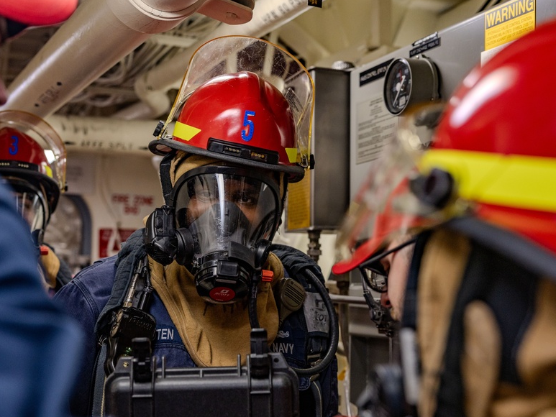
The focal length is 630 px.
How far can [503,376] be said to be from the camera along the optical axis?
78cm

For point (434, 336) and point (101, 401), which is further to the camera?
point (101, 401)

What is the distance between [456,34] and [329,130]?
33.0 inches

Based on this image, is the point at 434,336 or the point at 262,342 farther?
the point at 262,342

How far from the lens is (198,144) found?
1.99m

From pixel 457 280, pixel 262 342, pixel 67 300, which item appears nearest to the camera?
pixel 457 280

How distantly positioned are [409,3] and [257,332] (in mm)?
3201

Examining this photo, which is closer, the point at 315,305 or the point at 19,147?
the point at 315,305

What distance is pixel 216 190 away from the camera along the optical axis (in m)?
1.95

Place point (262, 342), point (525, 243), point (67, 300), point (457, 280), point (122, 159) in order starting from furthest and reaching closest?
point (122, 159)
point (67, 300)
point (262, 342)
point (457, 280)
point (525, 243)

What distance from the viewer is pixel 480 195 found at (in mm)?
792

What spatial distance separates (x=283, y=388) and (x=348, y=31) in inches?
133

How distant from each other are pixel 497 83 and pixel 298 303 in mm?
1335

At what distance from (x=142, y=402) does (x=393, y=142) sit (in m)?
0.93

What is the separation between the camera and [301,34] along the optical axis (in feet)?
15.2

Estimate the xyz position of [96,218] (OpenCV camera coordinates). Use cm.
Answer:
(-224, 13, 776)

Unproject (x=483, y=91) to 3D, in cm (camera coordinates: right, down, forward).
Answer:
(27, -15, 83)

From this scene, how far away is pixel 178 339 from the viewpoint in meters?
1.88

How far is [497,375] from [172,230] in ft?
4.22

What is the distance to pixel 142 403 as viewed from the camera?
5.03ft

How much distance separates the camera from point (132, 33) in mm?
2633

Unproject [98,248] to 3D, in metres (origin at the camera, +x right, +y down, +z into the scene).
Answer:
(-2.21, 0.49, 7.77)

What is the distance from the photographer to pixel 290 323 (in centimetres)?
207
